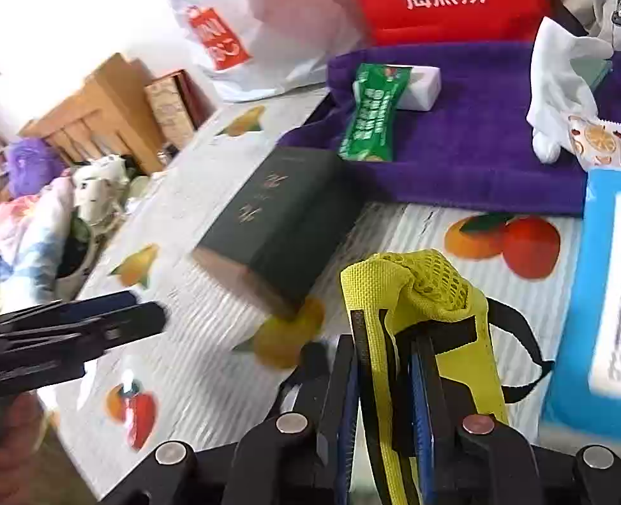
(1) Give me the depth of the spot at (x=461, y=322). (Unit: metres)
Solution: 0.118 m
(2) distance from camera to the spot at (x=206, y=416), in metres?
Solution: 0.277 m
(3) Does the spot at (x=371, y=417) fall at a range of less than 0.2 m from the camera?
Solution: yep
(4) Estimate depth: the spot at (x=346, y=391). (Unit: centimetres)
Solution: 8.9 cm
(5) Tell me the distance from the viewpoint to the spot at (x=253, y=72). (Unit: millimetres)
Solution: 484 mm
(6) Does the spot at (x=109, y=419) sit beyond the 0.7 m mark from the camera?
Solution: nope
